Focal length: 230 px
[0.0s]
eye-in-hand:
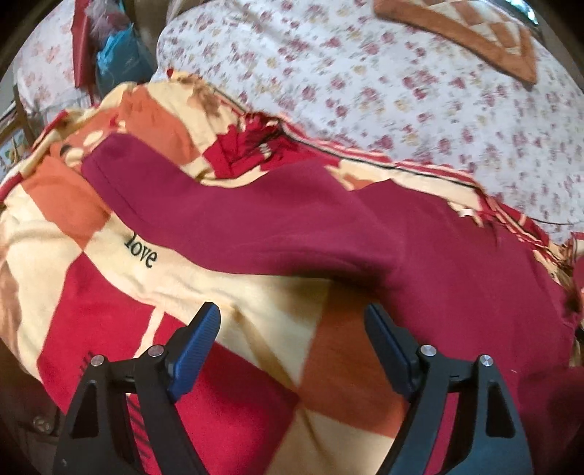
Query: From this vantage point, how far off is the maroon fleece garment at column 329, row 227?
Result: 17.3 cm.
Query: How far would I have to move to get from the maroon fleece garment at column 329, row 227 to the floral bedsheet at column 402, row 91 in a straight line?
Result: 32.5 cm.
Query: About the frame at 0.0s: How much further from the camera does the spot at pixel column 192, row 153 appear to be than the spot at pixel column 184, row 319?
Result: 13.9 cm.
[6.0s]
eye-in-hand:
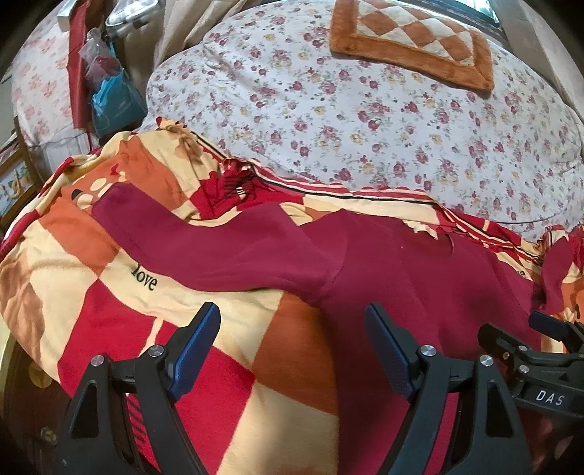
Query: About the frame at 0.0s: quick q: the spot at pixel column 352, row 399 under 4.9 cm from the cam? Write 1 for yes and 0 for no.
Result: 0
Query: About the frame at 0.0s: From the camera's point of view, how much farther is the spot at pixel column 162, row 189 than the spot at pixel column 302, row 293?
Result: 6.5 cm.
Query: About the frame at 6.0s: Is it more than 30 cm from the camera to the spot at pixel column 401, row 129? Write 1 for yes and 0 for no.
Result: 1
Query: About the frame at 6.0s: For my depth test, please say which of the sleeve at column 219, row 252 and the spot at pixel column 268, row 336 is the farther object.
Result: The sleeve at column 219, row 252.
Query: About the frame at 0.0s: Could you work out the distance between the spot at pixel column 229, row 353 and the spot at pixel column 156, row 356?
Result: 7.2 cm.
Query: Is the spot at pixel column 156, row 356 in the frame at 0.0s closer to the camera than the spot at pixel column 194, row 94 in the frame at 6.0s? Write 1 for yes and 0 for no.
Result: 1
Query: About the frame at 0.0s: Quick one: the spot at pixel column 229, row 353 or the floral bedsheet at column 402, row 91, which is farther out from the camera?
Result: The floral bedsheet at column 402, row 91.
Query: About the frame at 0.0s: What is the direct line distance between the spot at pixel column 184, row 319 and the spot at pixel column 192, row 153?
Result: 24.2 cm.
